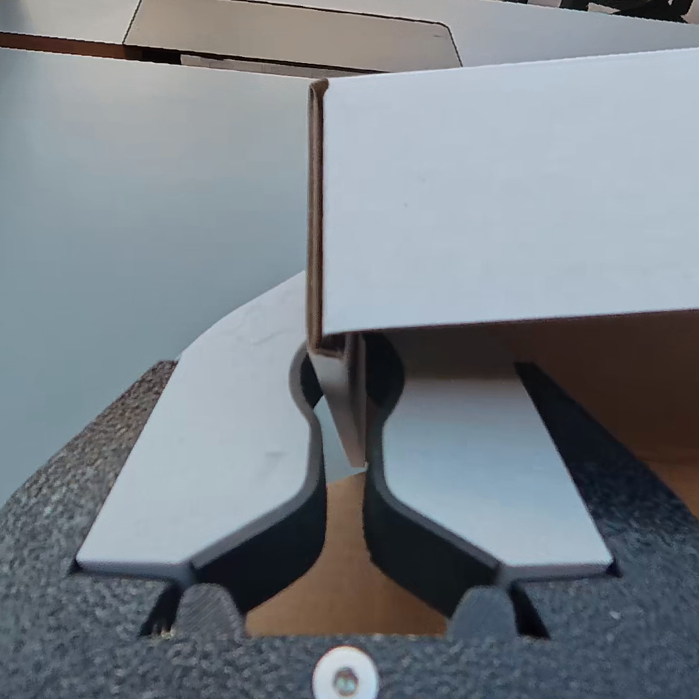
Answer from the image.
Looking at this photo, what's the depth of the surface at (x=81, y=160)?
Answer: Depth: 29.3 cm.
Is the surface at (x=411, y=416) more in the foreground than the surface at (x=674, y=590)? Yes or no?
Answer: no
Could you check which is nearer to the camera, the surface at (x=411, y=102) or the surface at (x=630, y=580)?
Answer: Looks like the surface at (x=630, y=580).
dist the surface at (x=630, y=580) to the box seen at (x=643, y=191)?
Answer: Looks like 5.4 cm.
Along the camera's optical axis, how much farther is the surface at (x=16, y=125) than the surface at (x=518, y=559)?
Answer: That's about 23.7 cm.
depth from camera for the box seen at (x=643, y=191)
Answer: The camera is 7.8 cm from the box seen at (x=643, y=191).
